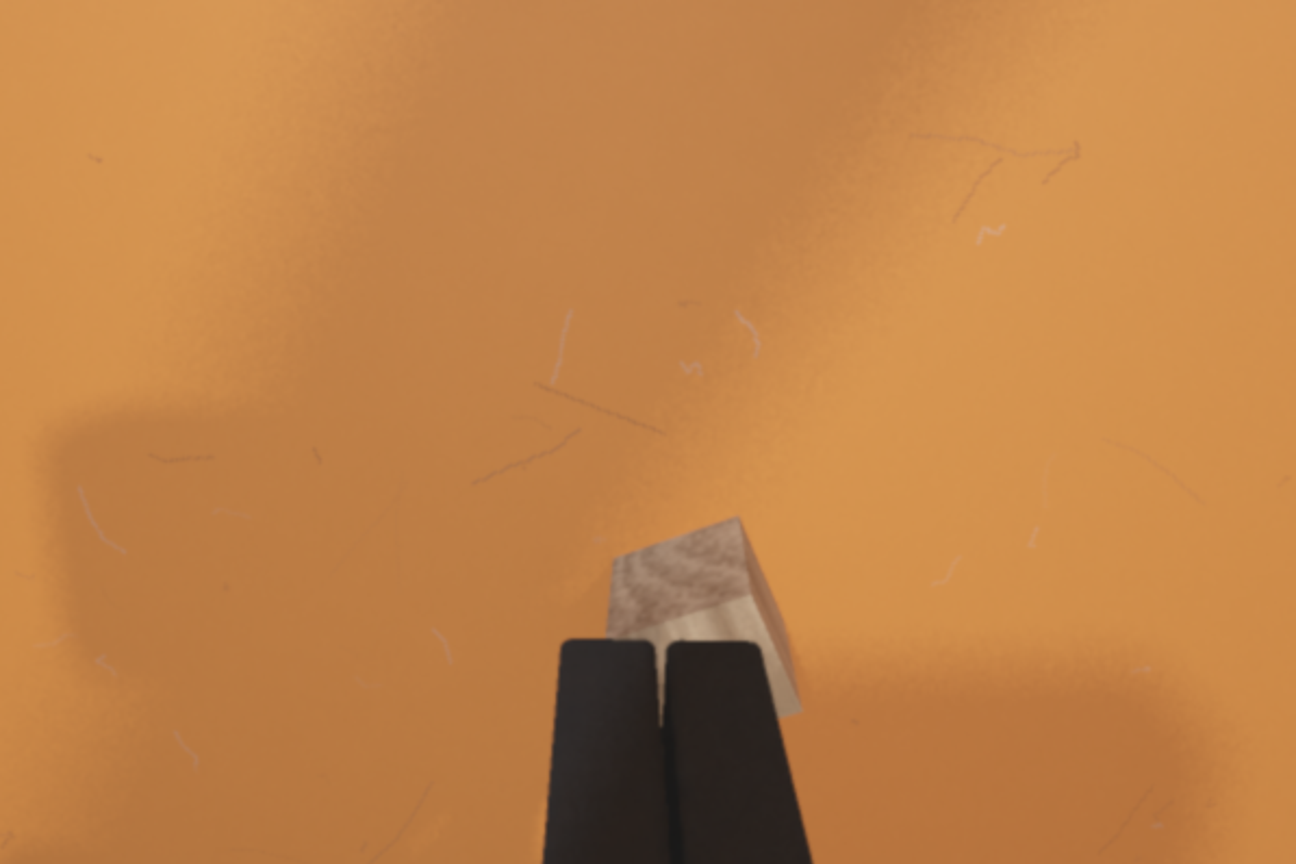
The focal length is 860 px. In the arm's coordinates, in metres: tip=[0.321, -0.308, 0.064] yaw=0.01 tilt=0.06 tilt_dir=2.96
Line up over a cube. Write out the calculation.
Cube: at (702, 602)
Going straight down, the gripper lands at: (658, 522)
Error right in the image ≈ 0.006 m
Error up in the image ≈ -0.001 m
Image right, in the arm's axes = (cos(yaw), sin(yaw)) = (cos(0.01), sin(0.01)) = (1.000, 0.010)
Image up, in the arm's axes = (-sin(yaw), cos(yaw)) = (-0.010, 1.000)
Move = error right × image right + error up × image up = 0.006 × (1.000, 0.010) + (-0.001) × (-0.010, 1.000) = (0.006, -0.001) m
New position = tip + move = (0.321, -0.308) + (0.006, -0.001) = (0.327, -0.309) m
Length of the move = √(0.006² + (-0.001)²) = 0.006 m
Lined up before the move (within 0.02 m)? 0.006 < 0.02, so yes
